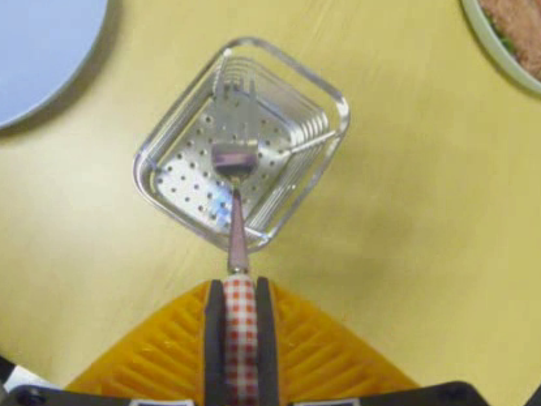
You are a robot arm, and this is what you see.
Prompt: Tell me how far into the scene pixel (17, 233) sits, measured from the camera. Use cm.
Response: 27.5 cm

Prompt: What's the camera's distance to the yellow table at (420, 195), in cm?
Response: 32.9 cm

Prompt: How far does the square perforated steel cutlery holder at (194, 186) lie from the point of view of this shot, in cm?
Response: 27.4 cm

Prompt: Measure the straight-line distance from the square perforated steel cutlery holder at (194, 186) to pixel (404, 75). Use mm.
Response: 199 mm

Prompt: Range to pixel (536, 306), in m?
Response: 0.356 m

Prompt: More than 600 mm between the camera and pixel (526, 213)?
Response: no

